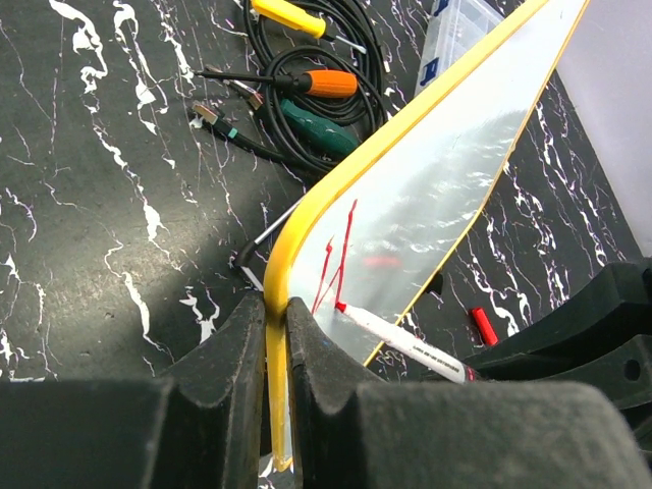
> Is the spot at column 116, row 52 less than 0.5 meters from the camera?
yes
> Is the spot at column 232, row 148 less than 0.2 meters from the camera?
no
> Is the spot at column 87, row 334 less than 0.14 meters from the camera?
no
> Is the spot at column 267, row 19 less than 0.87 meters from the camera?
yes
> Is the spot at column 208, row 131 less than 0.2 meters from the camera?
no
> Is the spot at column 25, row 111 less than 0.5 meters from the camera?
yes
